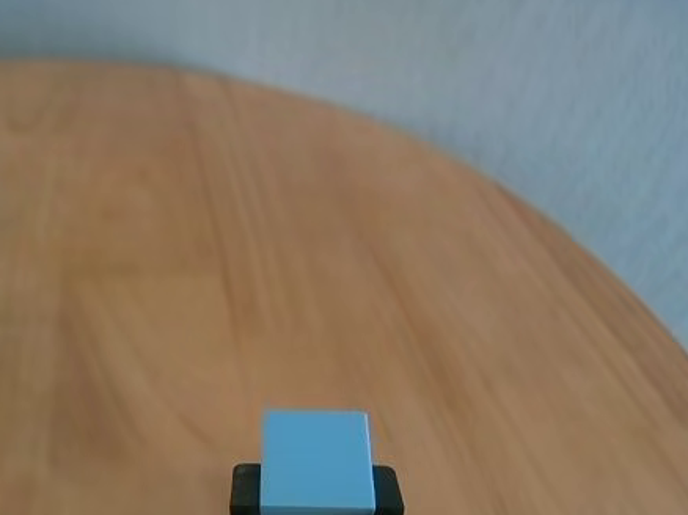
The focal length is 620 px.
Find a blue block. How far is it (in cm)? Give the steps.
Pixel: (318, 485)
Edges: (261, 482), (373, 482)
Span in the image = 373 - 261 = 112 px
Physical span ~ 2.7 cm
Distance from the camera = focal length * physical span / span in the image = 620 * 2.7 / 112 = 14.9 cm
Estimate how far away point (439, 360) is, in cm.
28.7
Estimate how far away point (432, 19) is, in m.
0.411
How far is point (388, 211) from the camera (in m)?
0.372
